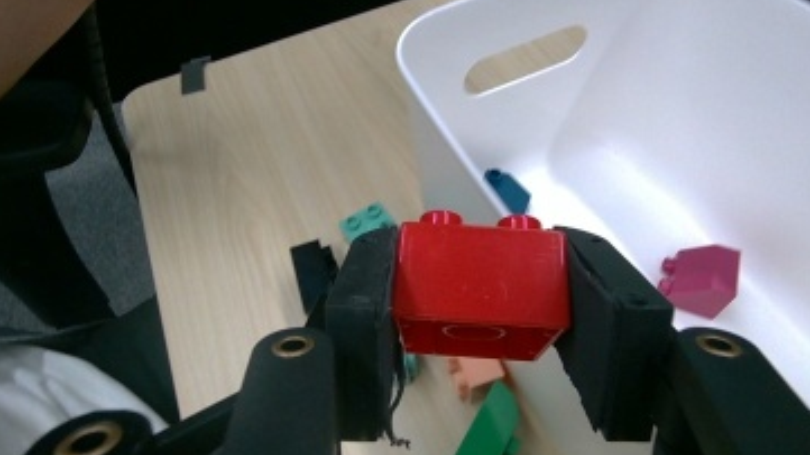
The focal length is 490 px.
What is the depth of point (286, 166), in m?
0.382
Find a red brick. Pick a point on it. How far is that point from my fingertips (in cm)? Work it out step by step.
Where the fingertips would meet: at (470, 270), depth ≈ 11.2 cm
Red brick: at (474, 290), depth ≈ 8.9 cm
Ahead = object depth − fingertip depth = 8.9 − 11.2 = -2.3 cm
Right of the fingertips ≈ -0.1 cm
Down from the fingertips ≈ 0.2 cm
Total distance = √(ahead² + right² + down²) = √((-2.3)² + (-0.1)² + 0.2²) = 2.3 cm
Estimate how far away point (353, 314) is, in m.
0.071
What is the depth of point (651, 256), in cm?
31.3
